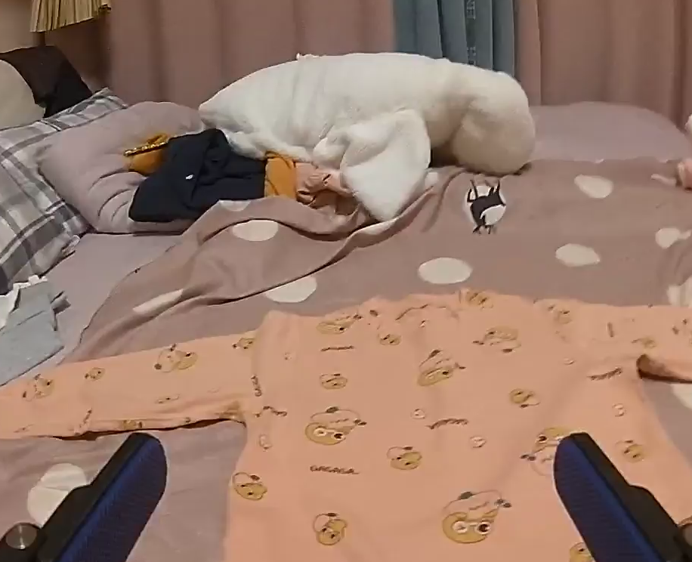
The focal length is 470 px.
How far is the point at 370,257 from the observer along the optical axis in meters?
0.606

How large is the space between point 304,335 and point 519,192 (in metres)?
0.414

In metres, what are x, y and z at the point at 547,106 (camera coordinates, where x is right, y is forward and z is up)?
(0.618, 1.273, 0.552)

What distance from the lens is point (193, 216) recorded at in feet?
2.342

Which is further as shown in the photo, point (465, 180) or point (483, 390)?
point (465, 180)

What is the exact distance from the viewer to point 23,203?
646 mm

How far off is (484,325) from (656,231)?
1.256 ft

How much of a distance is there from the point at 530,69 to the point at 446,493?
131.6 cm

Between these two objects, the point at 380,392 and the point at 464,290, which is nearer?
the point at 380,392

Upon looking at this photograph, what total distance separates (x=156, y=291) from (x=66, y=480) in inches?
10.95

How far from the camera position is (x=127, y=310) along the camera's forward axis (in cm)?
50.3

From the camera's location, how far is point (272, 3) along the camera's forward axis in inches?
48.52

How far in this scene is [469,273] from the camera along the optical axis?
0.551m

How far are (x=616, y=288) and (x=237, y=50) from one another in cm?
129.2

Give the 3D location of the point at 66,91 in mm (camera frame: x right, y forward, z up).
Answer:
(-778, 1041, 533)

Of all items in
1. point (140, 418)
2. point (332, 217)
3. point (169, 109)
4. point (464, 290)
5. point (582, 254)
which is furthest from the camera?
point (169, 109)

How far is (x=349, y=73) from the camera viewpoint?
0.684 meters

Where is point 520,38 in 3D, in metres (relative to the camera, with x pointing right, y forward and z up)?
(0.508, 1.177, 0.732)

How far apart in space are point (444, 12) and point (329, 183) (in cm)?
87.3

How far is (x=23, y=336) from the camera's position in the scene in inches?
18.62

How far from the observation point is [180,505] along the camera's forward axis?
0.927ft

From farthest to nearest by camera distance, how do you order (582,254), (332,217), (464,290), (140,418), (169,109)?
(169,109), (332,217), (582,254), (464,290), (140,418)

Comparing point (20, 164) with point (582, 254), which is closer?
point (582, 254)
